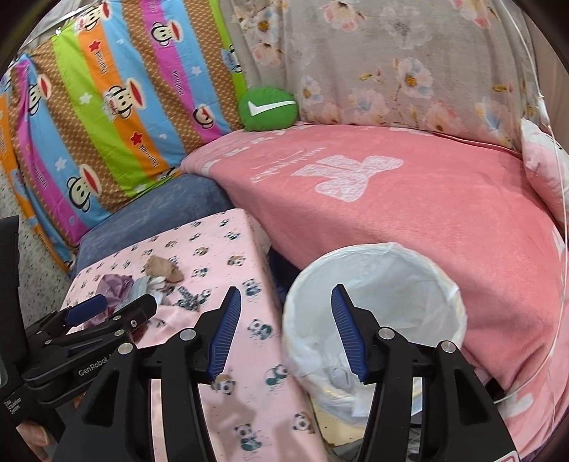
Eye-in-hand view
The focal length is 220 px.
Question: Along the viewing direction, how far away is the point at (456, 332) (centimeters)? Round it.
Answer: 19

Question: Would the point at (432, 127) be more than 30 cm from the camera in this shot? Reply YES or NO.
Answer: YES

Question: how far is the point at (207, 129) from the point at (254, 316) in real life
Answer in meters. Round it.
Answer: 1.11

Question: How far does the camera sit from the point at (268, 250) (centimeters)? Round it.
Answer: 67

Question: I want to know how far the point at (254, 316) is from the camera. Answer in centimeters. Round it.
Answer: 30

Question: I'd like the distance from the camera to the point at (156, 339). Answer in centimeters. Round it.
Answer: 28

